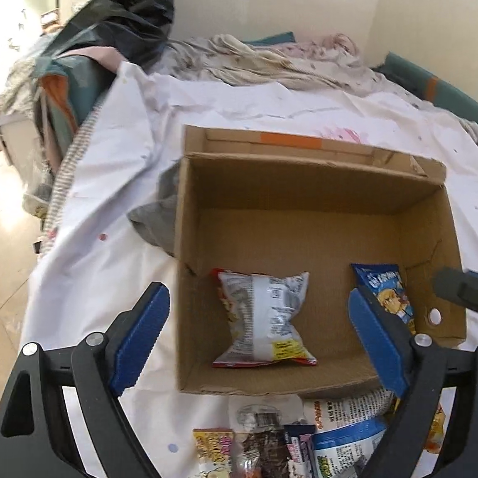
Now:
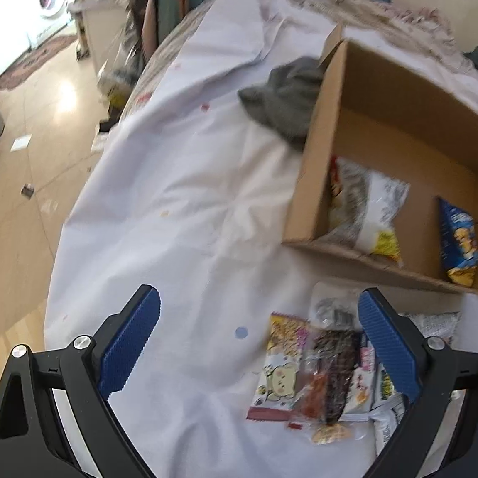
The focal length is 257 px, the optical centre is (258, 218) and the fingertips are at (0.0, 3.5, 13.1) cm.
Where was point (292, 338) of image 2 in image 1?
[216, 447]
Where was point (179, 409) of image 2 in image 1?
out of view
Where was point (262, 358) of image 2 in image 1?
[196, 466]
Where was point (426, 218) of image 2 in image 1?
[340, 294]
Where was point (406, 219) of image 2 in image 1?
[314, 306]
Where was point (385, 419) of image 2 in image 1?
out of view
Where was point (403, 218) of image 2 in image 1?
[308, 310]
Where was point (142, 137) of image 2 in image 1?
[54, 284]
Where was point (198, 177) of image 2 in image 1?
[105, 317]
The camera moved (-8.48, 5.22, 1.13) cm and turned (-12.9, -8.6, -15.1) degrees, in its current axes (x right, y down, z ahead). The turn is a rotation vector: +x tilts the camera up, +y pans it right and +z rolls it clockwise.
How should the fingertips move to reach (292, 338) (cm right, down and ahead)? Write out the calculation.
In image 1: (216, 447)
Lens distortion: too large to triangulate
Estimated depth: about 19.2 cm
Right of the camera: about 2.8 cm
Down from the camera: about 9.8 cm
Offset = (right, down, depth) - fingertips = (2.8, 9.8, 19.2) - (0.0, 3.5, 13.1) = (2.8, 6.3, 6.1) cm
Between the fingers? no
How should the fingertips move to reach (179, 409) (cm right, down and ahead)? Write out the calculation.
In image 1: out of view, so can't triangulate
Estimated depth: about 14.9 cm
Right of the camera: about -6.1 cm
Down from the camera: about 14.7 cm
Offset = (right, down, depth) - fingertips = (-6.1, 14.7, 14.9) - (0.0, 3.5, 13.1) = (-6.1, 11.2, 1.8) cm
Between the fingers? no
